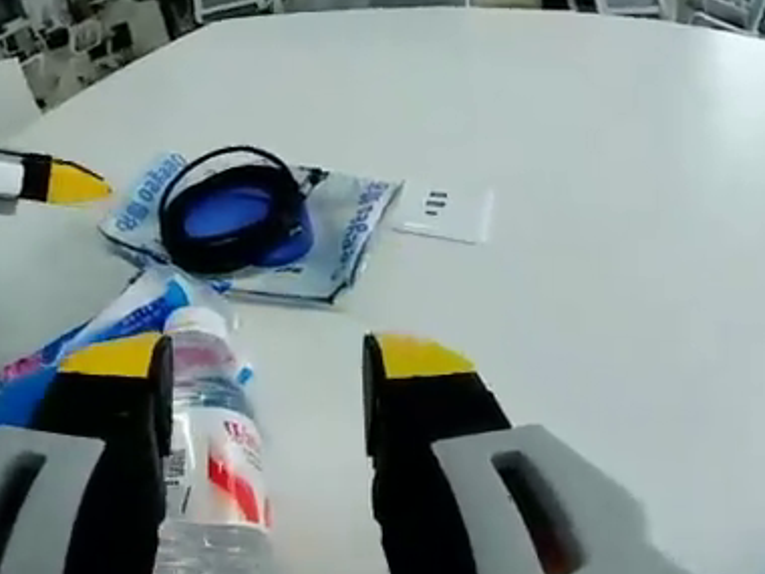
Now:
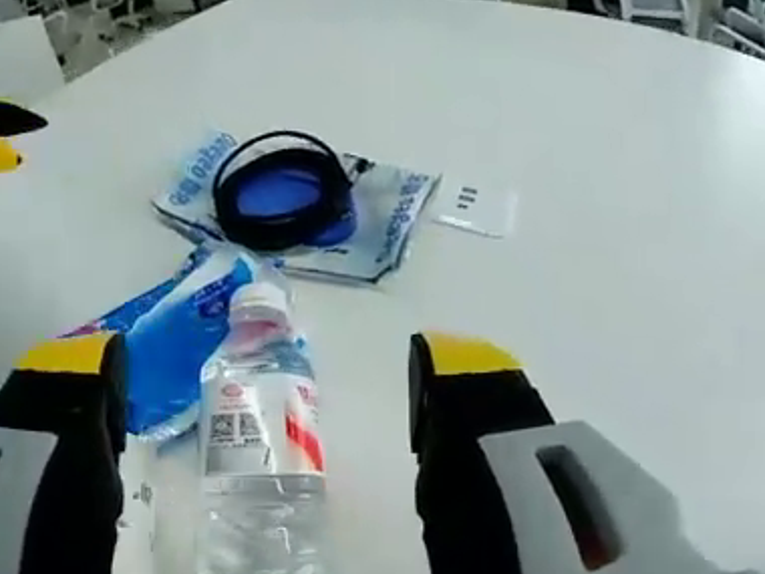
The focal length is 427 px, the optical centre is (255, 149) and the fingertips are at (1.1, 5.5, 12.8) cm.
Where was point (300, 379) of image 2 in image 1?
[231, 414]
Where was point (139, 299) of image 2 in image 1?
[79, 327]
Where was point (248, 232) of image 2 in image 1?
[194, 255]
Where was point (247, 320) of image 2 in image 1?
[183, 347]
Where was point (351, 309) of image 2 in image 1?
[303, 331]
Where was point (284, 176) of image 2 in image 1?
[234, 194]
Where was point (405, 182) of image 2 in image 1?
[364, 190]
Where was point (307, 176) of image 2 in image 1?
[257, 192]
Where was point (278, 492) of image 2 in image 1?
[205, 540]
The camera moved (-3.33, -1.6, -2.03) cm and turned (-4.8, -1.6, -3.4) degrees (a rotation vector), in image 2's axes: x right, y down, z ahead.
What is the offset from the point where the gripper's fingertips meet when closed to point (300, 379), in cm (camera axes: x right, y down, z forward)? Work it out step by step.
In image 1: (231, 414)
Lens distortion: too large to triangulate
Depth: about 17.7 cm
Right of the camera: about 2.1 cm
Down from the camera: about 10.7 cm
From the fingertips = (right, down, depth) - fingertips = (2.1, 10.7, 17.7) - (1.1, 5.5, 12.8) = (1.0, 5.2, 4.9) cm
Between the fingers? no
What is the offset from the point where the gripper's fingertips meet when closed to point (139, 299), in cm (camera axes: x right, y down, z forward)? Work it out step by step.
In image 1: (79, 327)
Lens distortion: too large to triangulate
Depth: about 27.9 cm
Right of the camera: about -8.1 cm
Down from the camera: about 10.5 cm
From the fingertips = (right, down, depth) - fingertips = (-8.1, 10.5, 27.9) - (1.1, 5.5, 12.8) = (-9.2, 5.0, 15.1) cm
Between the fingers? no
